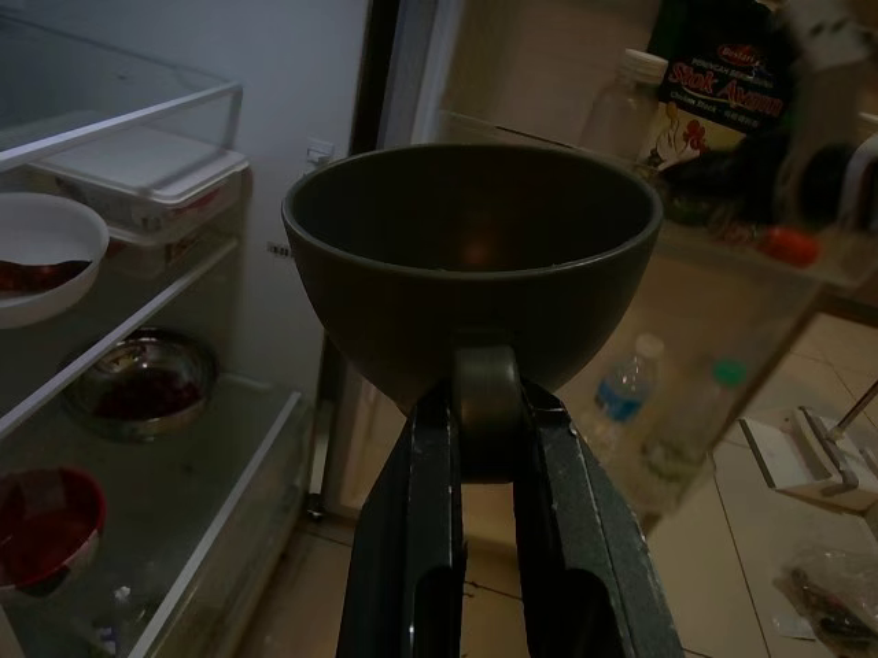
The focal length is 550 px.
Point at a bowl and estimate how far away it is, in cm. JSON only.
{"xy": [475, 259], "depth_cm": 18.8}
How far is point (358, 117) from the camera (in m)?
0.566
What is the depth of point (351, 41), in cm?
51.6
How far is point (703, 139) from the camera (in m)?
0.480
